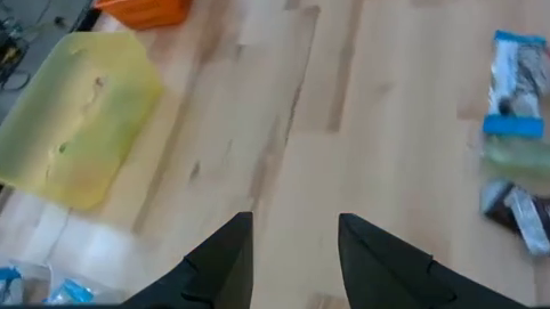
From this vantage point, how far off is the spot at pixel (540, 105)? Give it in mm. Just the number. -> 260
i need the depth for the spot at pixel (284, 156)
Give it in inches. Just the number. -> 12.4
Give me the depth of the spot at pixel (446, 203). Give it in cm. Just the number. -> 25.1
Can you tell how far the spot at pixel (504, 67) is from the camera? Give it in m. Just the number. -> 0.270
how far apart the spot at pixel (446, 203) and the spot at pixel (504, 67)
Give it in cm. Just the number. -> 10.9
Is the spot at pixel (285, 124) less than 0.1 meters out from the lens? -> No
